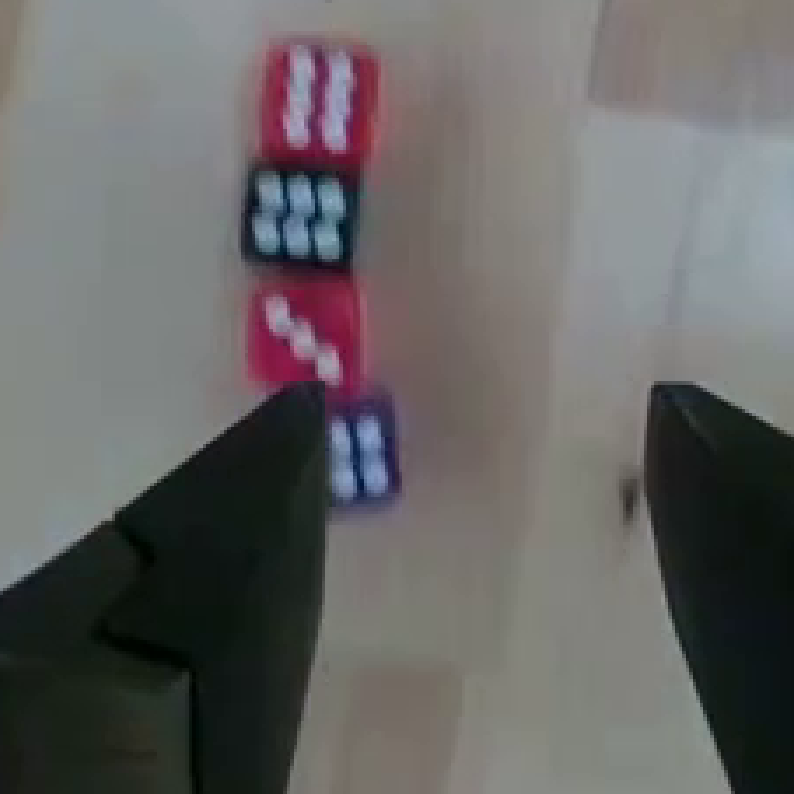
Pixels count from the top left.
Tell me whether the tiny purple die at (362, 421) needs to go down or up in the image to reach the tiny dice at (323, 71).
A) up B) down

A

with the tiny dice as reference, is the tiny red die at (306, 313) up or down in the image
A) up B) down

B

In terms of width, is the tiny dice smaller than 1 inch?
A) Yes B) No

A

